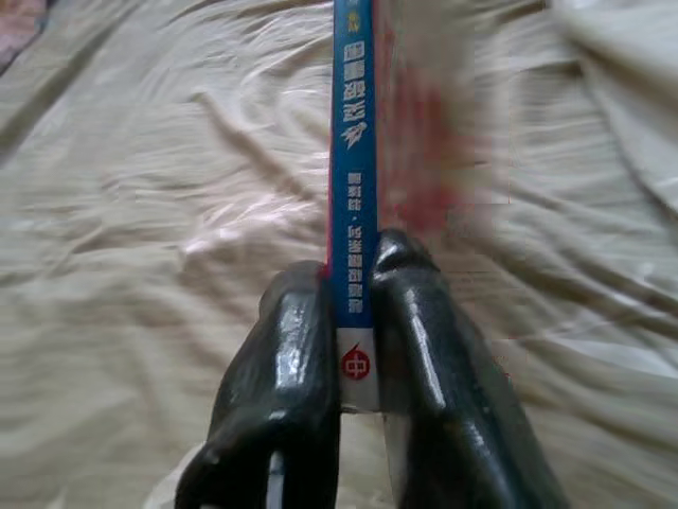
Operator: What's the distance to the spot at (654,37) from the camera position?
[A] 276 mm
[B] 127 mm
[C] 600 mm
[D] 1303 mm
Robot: A
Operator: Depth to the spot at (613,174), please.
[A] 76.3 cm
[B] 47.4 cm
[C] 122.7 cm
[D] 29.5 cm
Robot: D
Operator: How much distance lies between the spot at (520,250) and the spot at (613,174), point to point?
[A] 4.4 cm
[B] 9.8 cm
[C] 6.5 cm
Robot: B
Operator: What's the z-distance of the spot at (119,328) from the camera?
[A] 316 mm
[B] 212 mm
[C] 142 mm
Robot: A
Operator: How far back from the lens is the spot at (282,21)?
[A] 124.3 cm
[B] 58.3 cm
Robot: B
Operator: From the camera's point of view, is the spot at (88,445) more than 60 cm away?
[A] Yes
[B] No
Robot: B
